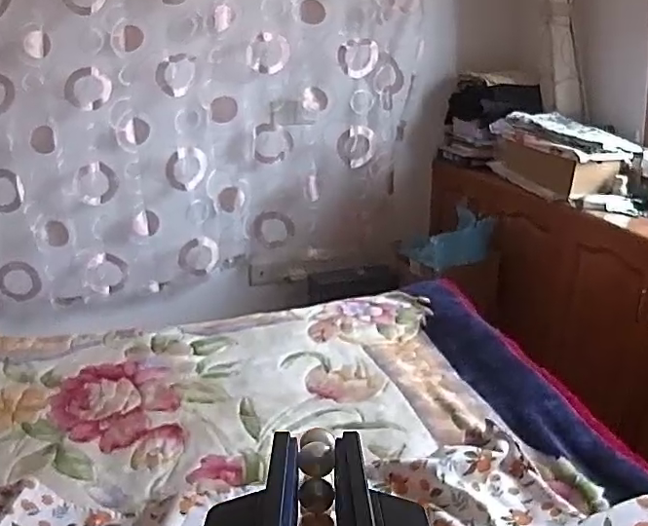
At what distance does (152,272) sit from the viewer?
81.26 inches

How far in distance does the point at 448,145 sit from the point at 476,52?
40.5 centimetres

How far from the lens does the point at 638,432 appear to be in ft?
4.843

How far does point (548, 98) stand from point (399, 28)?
1.983ft

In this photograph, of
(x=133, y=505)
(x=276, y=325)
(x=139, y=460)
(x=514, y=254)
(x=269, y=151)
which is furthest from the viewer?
(x=269, y=151)

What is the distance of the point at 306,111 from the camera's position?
81.50 inches

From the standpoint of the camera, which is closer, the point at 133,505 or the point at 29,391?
the point at 133,505

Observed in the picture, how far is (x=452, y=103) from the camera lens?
2253mm

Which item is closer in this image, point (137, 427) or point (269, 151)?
point (137, 427)

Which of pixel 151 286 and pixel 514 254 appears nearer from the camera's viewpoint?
pixel 514 254

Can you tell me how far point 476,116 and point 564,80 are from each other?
36.1cm

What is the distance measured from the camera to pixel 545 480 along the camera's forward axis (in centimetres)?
87.7

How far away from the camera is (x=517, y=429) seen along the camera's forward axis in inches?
40.85

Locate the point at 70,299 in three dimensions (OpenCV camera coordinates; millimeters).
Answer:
(-889, 120, 1974)

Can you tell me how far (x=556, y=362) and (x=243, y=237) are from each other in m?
1.165

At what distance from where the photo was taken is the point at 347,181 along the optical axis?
2.195 meters

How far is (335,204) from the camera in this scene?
86.97 inches

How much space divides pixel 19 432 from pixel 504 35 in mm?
2206

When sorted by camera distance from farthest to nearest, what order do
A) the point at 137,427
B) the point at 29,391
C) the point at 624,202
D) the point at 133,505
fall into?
the point at 624,202 → the point at 29,391 → the point at 137,427 → the point at 133,505

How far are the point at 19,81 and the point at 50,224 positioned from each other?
49.5 centimetres

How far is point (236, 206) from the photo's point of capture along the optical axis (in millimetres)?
2105

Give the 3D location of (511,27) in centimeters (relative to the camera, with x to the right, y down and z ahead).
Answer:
(76.2, -97.1, 224.3)

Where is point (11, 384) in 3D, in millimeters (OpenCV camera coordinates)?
(-651, 244, 1109)
